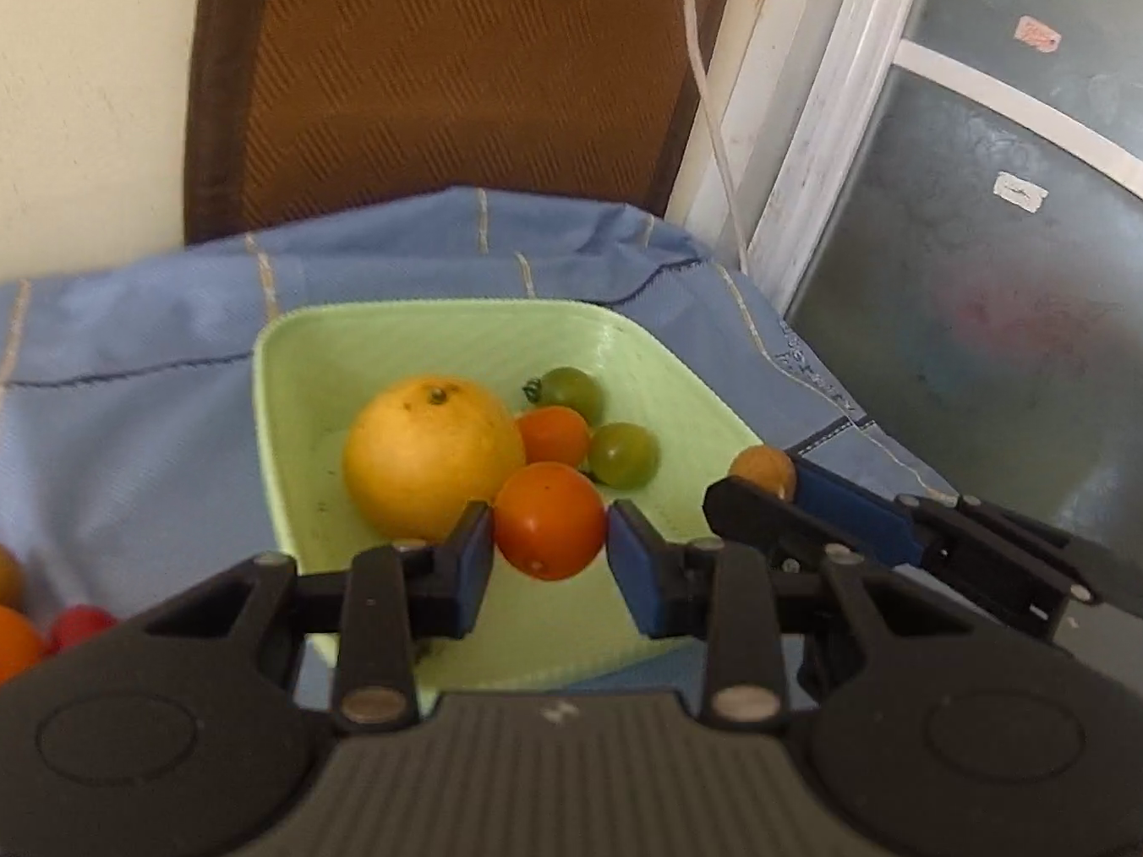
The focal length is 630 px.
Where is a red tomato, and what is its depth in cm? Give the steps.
Position in the image: (545, 511)
Edges: (546, 461), (552, 579)
Apparent span = √((552 − 546)² + (579 − 461)²) = 118 px
Real span ≈ 2.8 cm
Depth = focal length × real span / apparent span = 630 × 2.8 / 118 = 14.9 cm
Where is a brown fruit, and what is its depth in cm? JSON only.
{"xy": [762, 466], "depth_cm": 18.1}
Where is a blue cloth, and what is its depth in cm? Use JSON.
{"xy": [128, 481], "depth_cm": 19.8}
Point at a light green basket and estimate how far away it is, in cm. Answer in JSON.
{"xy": [320, 362], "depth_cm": 23.8}
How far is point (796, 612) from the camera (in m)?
0.088
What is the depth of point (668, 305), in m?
0.417
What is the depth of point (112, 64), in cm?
24.7
